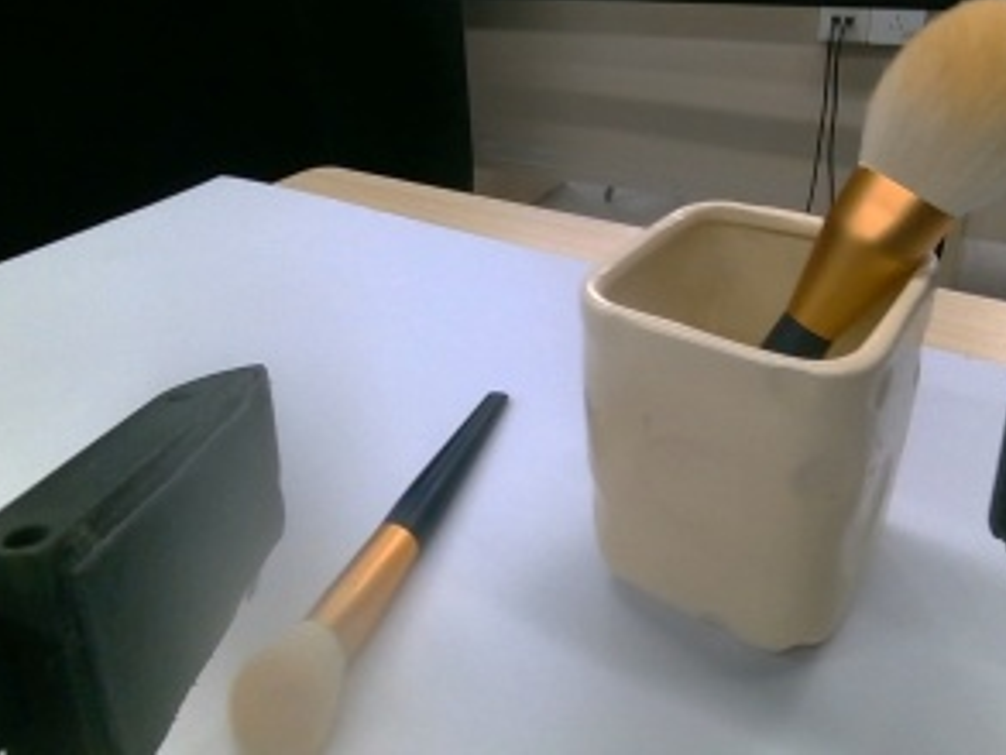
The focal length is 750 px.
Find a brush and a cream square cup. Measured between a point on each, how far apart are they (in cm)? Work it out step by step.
Brush: at (987, 84), depth ≈ 17.2 cm
Cream square cup: at (743, 437), depth ≈ 18.0 cm
Offset across the image ≈ 10.0 cm
Depth offset = 18.0 - 17.2 = 0.8 cm
Total distance = sqrt(offset across the image^2 + depth offset^2) = sqrt(10.0^2 + 0.8^2) = 10.0 cm
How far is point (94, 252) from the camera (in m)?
0.52
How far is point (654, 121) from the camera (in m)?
1.54
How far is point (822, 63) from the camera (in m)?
1.30
